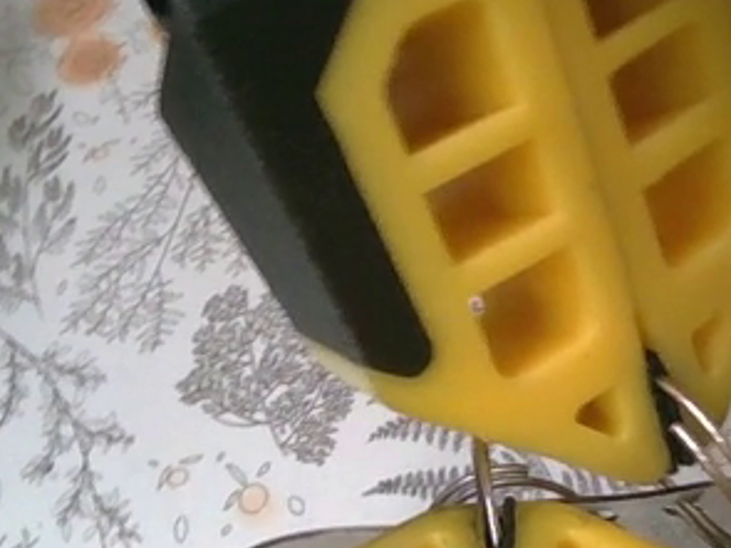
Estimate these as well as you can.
Input: Give the 3D distance separating the spot at pixel 221,415 and the spot at pixel 355,512. (Unit: millimeters) A rough figure will do. Just the number.
Output: 57
Input: the depth at the spot at pixel 355,512? (Unit: millimeters) A rough figure will do. Just the number.
Output: 302
Input: What's the camera-distance offset of the spot at pixel 306,517 beyond the spot at pixel 350,326? (Unit: millimeters) A rough figure will do. Just the number.
Output: 227
